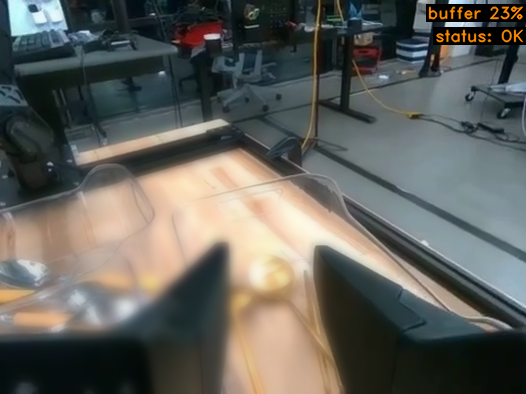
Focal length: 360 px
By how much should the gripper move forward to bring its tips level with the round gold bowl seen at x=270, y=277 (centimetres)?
22.1 cm

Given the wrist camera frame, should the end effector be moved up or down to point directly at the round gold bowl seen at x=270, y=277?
down

